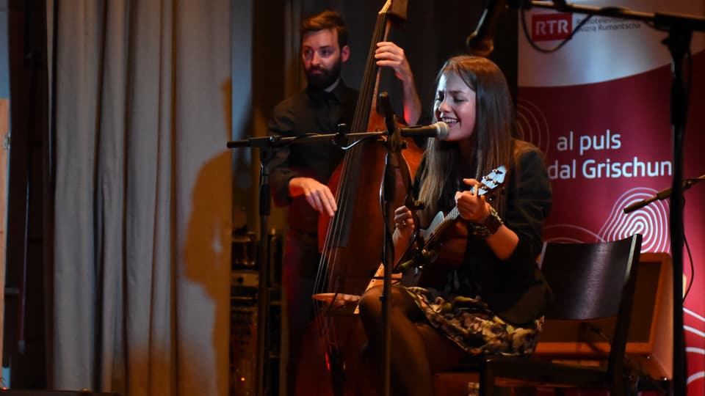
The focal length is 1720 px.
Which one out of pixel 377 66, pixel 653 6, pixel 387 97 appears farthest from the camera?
pixel 653 6

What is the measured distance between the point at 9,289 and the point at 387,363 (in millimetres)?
2569

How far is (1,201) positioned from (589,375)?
6.75ft

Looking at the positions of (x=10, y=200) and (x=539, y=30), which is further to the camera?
(x=539, y=30)

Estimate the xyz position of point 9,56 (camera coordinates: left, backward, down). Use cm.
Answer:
(130, -653, -54)

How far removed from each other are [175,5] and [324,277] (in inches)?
50.9

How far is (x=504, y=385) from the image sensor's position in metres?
4.87

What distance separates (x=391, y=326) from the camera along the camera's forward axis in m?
4.52

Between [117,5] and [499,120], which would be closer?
[499,120]

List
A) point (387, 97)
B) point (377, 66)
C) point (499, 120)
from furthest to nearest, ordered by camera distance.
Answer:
point (377, 66) > point (499, 120) > point (387, 97)

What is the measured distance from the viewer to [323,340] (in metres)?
5.60

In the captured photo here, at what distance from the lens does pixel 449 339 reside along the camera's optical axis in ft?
15.9

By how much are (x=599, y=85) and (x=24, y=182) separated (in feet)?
8.97

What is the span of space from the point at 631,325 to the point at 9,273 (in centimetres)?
245

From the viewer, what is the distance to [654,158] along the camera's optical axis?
7590 mm

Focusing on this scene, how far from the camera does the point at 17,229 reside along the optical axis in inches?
257

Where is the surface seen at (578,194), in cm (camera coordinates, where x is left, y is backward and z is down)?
(-103, -782, -2)

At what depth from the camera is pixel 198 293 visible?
6.38 m

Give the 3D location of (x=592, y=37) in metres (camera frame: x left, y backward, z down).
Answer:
(-1.10, -7.90, -0.74)

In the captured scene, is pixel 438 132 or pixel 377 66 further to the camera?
pixel 377 66

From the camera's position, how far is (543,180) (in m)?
5.06

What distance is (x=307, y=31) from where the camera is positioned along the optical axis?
7.00 m

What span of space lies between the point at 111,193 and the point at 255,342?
1.52 meters
